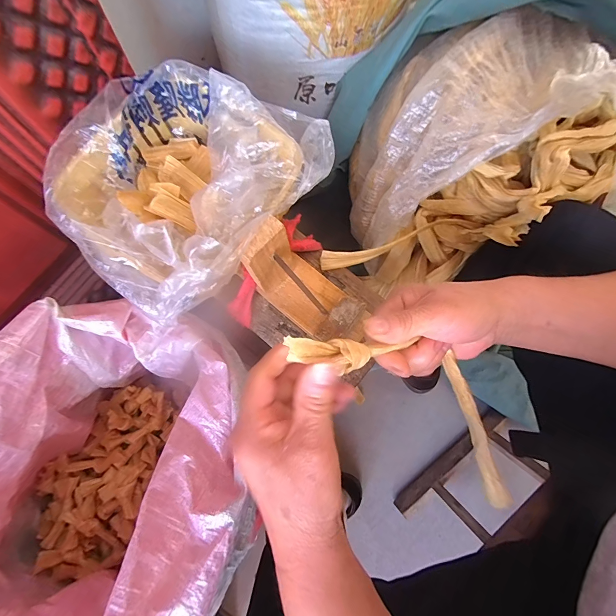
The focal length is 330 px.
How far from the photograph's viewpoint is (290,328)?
375mm

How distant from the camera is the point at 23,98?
286mm

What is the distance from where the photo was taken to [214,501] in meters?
0.30

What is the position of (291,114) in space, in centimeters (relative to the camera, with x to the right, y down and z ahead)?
(-1.7, -19.8, 34.0)

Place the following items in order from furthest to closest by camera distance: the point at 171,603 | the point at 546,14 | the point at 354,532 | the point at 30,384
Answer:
the point at 354,532 > the point at 546,14 > the point at 30,384 > the point at 171,603

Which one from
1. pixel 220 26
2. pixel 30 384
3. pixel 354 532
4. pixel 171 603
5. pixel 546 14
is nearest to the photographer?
pixel 171 603

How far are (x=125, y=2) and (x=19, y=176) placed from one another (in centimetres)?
31.7

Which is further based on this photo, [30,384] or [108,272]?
[30,384]

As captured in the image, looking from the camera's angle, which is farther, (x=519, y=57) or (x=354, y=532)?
(x=354, y=532)

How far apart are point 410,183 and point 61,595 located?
585 millimetres

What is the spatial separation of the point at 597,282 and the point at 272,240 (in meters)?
0.27

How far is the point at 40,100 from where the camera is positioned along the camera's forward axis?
297 millimetres

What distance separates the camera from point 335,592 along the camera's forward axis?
7.40 inches

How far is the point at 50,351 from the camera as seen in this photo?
0.38 meters

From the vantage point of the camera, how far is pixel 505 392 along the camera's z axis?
2.169 ft

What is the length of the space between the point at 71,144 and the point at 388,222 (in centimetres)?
33.5

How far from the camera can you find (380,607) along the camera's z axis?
0.22m

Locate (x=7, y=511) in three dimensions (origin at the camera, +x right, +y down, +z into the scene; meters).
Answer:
(-0.326, 0.221, 0.361)

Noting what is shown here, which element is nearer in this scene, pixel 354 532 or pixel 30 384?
pixel 30 384

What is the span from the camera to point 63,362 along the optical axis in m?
0.39

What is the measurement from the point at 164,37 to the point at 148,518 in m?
0.66

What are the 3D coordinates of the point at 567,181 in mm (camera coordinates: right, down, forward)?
(289, -141, 371)

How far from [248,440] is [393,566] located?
0.62 metres
